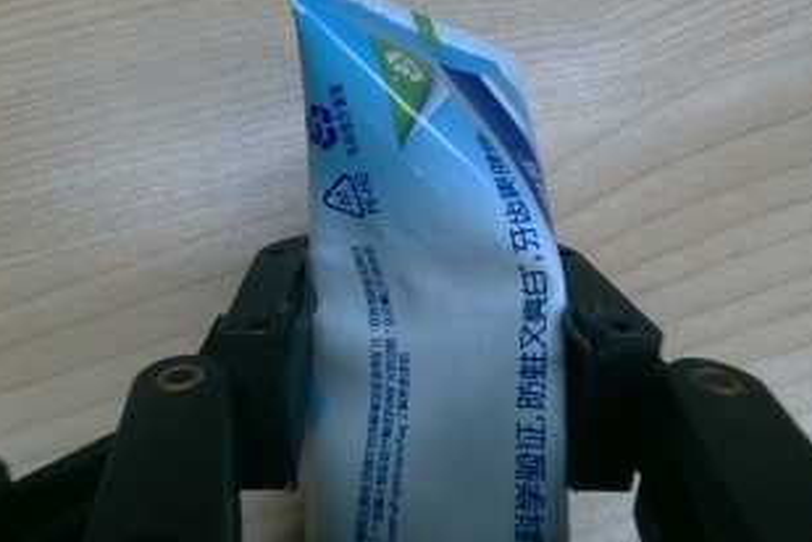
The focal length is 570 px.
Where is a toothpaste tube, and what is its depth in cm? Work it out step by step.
Pixel: (437, 438)
Opposite edges: (311, 257), (555, 246)
Size in pixels = √((555 − 311)² + (257 − 246)²) = 244 px
Actual size ≈ 3.2 cm
Depth = focal length × actual size / size in pixels = 570 × 3.2 / 244 = 7.5 cm
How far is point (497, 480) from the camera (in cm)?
7.2
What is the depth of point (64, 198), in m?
0.118
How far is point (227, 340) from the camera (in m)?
0.070
